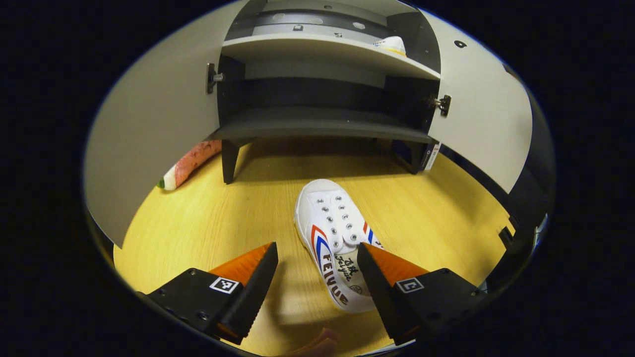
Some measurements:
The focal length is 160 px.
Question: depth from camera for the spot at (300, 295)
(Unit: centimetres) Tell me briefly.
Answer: From where the picture was taken, the spot at (300, 295) is about 13.6 cm away.

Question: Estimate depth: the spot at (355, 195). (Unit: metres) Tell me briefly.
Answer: The depth of the spot at (355, 195) is 0.291 m.

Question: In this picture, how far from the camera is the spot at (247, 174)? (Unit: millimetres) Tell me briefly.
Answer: Looking through the camera, the spot at (247, 174) is about 320 mm away.

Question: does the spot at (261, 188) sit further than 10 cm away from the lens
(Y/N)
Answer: Y

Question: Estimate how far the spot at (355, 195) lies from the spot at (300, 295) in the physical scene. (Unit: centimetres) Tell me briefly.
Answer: The distance of the spot at (300, 295) from the spot at (355, 195) is about 21.5 cm.

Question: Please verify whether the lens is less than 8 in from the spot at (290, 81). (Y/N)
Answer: N

